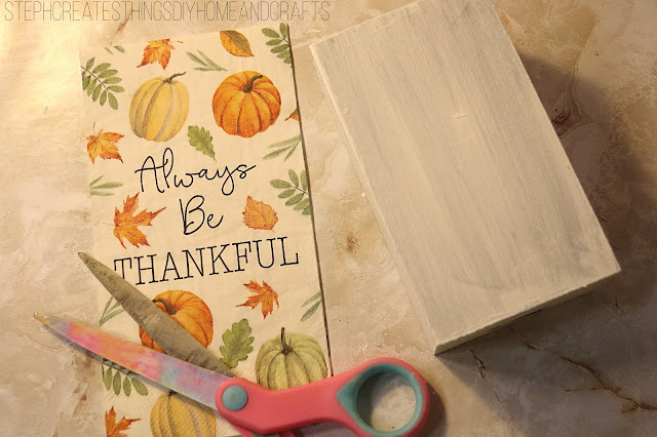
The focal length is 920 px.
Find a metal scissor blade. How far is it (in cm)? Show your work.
Pixel: (143, 360)
Edge pixels: (34, 315), (215, 391)
Apparent span = sqrt((215 - 34)^2 + (391 - 315)^2) = 196 px
Physical span ≈ 9.8 cm
Depth = focal length * physical span / apparent span = 920 * 9.8 / 196 = 46.0 cm
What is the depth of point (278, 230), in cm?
48.8
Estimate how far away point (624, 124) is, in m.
0.497
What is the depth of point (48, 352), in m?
0.480
